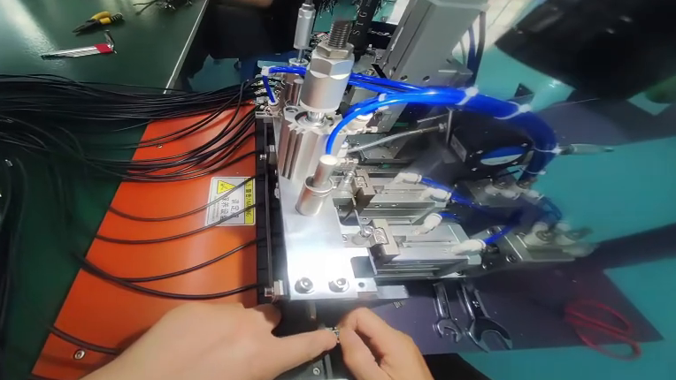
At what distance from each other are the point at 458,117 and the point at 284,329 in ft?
0.90

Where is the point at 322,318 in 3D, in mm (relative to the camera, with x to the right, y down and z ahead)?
(-14, 130, 231)

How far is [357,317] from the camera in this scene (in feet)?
0.79

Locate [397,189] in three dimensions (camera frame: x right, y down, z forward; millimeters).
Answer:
(61, -3, 323)

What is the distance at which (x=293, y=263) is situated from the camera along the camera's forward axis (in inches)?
7.23

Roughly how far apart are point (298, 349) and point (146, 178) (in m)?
0.25

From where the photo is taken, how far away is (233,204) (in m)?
0.29

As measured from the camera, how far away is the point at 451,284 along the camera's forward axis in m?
0.43

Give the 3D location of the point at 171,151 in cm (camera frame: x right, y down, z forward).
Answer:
(-20.9, -6.3, 31.5)

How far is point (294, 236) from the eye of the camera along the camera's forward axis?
0.650 ft

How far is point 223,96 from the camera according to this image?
1.337 feet

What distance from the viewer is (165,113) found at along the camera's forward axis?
1.185 feet

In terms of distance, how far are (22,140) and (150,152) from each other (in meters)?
0.16

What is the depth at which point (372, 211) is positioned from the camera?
32.5 cm

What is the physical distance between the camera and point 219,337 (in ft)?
0.51
